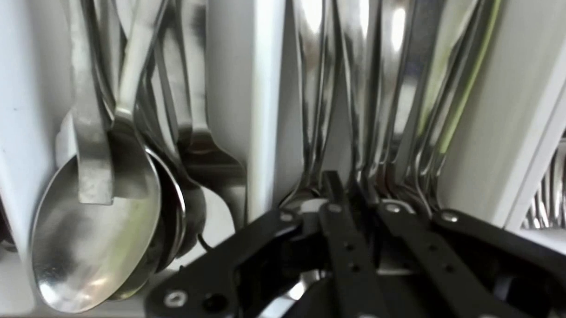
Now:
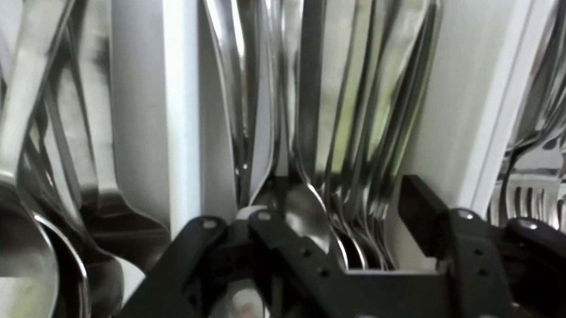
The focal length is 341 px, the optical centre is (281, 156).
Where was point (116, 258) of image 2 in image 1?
[201, 188]
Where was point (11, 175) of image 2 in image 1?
[129, 112]
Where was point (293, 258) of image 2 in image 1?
on the gripper
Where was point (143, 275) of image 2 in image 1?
[223, 203]
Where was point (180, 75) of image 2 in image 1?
[268, 31]
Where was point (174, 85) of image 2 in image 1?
[263, 40]
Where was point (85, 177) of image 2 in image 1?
[182, 117]
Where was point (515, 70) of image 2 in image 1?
out of view
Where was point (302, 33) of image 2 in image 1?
out of view
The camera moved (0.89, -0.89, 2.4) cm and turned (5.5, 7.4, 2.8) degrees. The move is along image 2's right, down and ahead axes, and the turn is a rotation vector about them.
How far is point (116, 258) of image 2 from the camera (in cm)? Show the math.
Same point in image 1: (201, 188)
Lens distortion: small
Without the rotation = (201, 188) rotated by (-5.5, -7.4, -2.8) degrees = (154, 229)
Parallax in x = 154 - 116 = 38 px
Pixels from centre = 154 - 281 = -127 px
Depth = (focal length · move right - pixels from centre · move ahead) / parallax = (341 · 0.89 - (-127) · 2.4) / 38 = (303.49 - (-304.8)) / 38 = 608.29 / 38 = 16.0 cm
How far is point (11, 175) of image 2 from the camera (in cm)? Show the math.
Same point in image 1: (129, 112)
Lens distortion: small
Without the rotation = (129, 112) rotated by (-5.5, -7.4, -2.8) degrees = (73, 152)
Parallax in x = 73 - 11 = 62 px
Pixels from centre = 73 - 281 = -208 px
Depth = (focal length · move right - pixels from centre · move ahead) / parallax = (341 · 0.89 - (-208) · 2.4) / 62 = (303.49 - (-499.2)) / 62 = 802.69 / 62 = 12.9 cm
